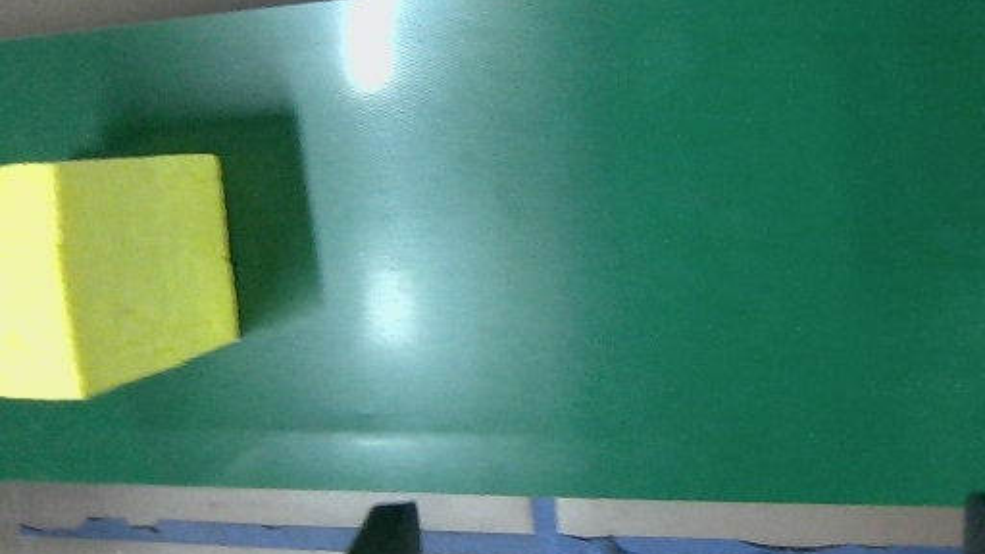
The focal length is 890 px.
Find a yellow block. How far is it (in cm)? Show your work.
Location: (114, 279)
Edges: (109, 158), (121, 385)
Size in pixels = sqrt((121 - 109)**2 + (385 - 158)**2) = 227 px
Actual size ~ 6.3 cm
Distance = focal length * actual size / size in pixels = 890 * 6.3 / 227 = 24.7 cm
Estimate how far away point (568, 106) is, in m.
0.252
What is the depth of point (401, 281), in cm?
26.8
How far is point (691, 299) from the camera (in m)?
0.247
